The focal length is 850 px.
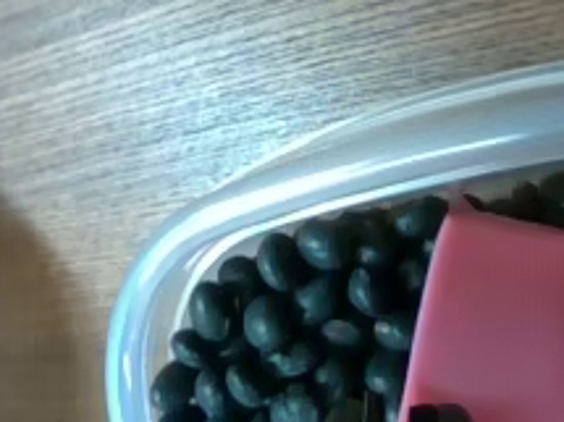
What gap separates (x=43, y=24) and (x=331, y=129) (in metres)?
0.112

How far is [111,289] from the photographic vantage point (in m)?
0.276

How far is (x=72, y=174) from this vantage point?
0.279 m

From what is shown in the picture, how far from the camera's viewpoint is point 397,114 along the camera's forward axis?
8.00 inches

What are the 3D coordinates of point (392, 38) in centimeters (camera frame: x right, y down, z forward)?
(2.7, -4.2, 20.4)

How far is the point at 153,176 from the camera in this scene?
10.18 inches

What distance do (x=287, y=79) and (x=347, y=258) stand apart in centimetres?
7.9

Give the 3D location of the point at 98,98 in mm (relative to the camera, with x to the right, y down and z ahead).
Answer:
(-55, -35, 267)

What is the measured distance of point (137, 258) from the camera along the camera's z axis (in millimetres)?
266

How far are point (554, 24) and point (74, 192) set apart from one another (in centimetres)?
16.3

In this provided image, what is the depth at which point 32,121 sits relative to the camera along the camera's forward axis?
28.6cm

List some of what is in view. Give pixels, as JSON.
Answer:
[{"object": "pink scoop", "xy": [531, 373]}]

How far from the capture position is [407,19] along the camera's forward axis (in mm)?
200

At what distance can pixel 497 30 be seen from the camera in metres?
0.187
